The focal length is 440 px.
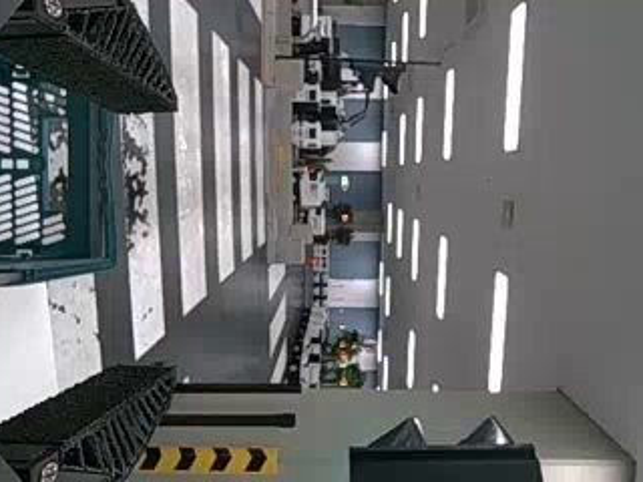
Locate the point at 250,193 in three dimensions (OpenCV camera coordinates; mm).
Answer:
(-864, -578, 5374)

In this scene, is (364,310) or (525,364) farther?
(364,310)

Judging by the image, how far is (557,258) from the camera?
3102mm

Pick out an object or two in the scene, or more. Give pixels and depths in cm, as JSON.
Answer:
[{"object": "crate", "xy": [101, 191], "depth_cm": 41.8}]

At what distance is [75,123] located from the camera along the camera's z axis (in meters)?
0.414

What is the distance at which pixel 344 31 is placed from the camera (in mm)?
12306

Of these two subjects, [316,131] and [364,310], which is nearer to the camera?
[316,131]

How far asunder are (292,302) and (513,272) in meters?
6.805

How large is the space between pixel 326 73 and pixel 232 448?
28.305 feet

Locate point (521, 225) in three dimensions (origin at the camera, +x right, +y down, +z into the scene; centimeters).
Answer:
(175.6, -13.2, 374.1)

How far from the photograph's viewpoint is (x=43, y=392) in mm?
571

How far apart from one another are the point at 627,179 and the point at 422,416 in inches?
72.39

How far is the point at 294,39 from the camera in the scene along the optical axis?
254.21 inches

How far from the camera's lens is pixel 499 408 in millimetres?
2792

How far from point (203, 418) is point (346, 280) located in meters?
10.972

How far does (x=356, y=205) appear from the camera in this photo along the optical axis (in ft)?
42.168

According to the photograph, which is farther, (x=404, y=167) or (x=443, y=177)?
(x=404, y=167)

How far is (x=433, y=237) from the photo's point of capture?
7.254m
